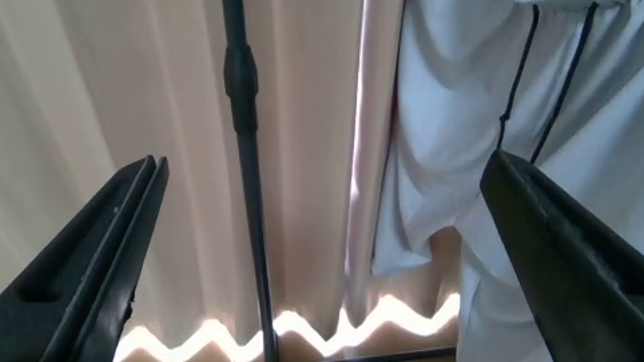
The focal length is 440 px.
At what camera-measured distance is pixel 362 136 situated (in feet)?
2.388

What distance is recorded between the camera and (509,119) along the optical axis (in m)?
0.468

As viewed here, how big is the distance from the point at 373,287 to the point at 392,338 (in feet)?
0.522

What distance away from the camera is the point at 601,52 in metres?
0.371

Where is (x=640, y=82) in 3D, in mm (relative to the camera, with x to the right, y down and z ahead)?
(239, -74, 342)

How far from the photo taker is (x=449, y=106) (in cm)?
61.1

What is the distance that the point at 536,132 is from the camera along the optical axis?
1.480 feet

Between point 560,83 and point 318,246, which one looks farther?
point 318,246

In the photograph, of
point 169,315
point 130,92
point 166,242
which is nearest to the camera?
point 130,92

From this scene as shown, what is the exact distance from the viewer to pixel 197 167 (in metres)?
0.755

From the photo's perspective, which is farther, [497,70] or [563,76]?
[497,70]

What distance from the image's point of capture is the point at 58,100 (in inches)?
24.94

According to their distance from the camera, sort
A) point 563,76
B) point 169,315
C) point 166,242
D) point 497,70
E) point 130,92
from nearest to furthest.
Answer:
1. point 563,76
2. point 497,70
3. point 130,92
4. point 166,242
5. point 169,315

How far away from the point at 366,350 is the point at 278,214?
0.445m

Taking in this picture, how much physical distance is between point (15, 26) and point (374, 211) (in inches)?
25.41

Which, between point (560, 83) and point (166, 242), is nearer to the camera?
point (560, 83)

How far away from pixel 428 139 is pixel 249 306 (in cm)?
62.0

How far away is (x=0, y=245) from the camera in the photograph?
82.4cm

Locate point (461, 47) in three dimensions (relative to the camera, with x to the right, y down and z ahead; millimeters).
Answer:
(170, -164, 544)

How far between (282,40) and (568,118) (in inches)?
15.20

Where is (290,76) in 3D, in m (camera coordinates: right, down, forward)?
(-0.049, -0.162, 0.674)

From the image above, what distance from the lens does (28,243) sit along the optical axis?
32.85 inches

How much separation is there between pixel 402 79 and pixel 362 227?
13.32 inches
